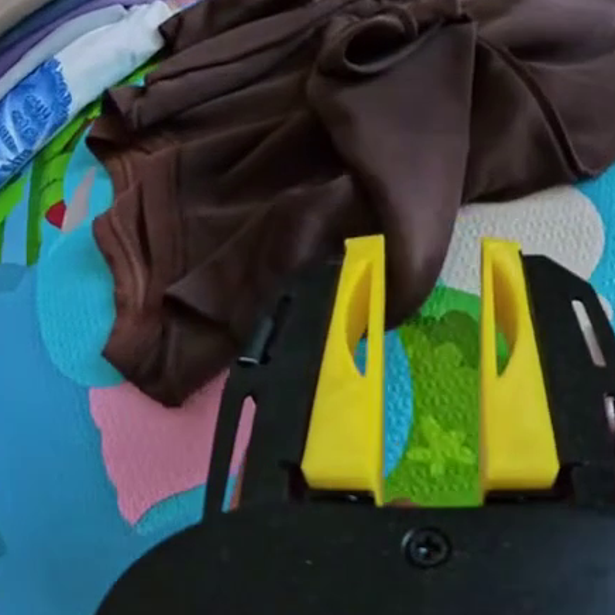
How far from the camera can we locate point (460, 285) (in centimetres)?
22.0

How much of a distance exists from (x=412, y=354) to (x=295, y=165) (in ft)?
0.517

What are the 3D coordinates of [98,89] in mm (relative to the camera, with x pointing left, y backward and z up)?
(290, -443, 254)

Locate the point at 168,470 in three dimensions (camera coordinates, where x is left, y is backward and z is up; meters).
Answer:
(0.092, -0.245, -0.103)

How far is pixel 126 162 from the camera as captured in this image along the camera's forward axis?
0.371 meters

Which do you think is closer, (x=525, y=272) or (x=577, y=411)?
(x=577, y=411)

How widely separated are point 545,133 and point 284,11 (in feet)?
1.048

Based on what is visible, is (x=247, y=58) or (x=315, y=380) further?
(x=247, y=58)

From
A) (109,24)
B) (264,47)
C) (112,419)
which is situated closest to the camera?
(112,419)

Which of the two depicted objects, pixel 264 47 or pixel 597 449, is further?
pixel 264 47

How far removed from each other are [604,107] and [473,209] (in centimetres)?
12.8

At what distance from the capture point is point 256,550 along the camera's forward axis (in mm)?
56

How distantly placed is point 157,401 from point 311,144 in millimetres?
204

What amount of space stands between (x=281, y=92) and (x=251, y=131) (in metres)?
0.046

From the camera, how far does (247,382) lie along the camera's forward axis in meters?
0.088

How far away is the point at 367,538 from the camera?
0.177 ft

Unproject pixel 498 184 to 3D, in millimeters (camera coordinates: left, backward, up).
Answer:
(-119, -223, 78)

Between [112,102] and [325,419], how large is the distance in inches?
16.45

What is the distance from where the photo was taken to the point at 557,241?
0.207 m

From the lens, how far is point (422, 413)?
203 mm

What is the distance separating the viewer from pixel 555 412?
0.064 meters

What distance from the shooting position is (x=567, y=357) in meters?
0.071

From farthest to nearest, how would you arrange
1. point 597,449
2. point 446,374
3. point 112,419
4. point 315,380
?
1. point 112,419
2. point 446,374
3. point 315,380
4. point 597,449
